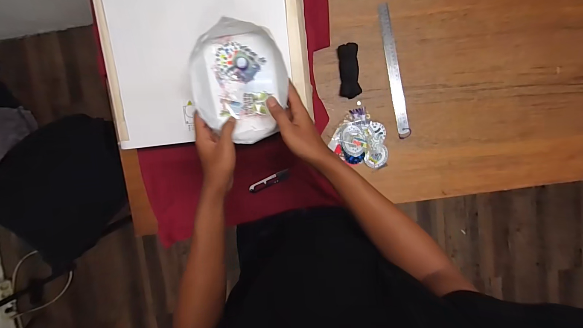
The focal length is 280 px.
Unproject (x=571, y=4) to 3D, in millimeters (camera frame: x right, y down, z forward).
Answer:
(678, -386, 667)

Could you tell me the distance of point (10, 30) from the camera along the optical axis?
1480mm

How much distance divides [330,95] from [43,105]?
1724 mm

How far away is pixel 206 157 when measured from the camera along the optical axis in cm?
45.1

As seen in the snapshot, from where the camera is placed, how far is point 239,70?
49.0 centimetres

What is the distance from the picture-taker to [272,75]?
1.625ft

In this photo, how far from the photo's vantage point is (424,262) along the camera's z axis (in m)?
0.380

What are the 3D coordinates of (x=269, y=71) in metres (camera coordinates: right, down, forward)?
(-0.039, -0.165, 0.494)

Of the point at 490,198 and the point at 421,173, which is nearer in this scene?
the point at 421,173

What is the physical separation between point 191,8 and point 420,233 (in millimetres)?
589

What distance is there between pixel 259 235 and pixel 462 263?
152.1cm

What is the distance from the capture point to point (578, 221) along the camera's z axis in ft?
5.158

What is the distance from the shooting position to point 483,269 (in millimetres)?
1597

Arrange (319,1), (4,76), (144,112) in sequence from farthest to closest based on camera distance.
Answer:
(4,76) > (319,1) > (144,112)

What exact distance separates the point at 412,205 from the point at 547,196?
77.6cm

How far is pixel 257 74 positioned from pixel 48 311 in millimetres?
2077

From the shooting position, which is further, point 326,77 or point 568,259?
point 568,259

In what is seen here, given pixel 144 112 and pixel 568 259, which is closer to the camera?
pixel 144 112

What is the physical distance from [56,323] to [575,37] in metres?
2.613

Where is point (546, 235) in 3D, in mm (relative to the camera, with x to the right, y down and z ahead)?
(1478, 417, 1596)

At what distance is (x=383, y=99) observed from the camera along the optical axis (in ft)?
2.343

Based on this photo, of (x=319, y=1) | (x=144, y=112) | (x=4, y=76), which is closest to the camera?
(x=144, y=112)

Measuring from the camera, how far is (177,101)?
62.7 centimetres
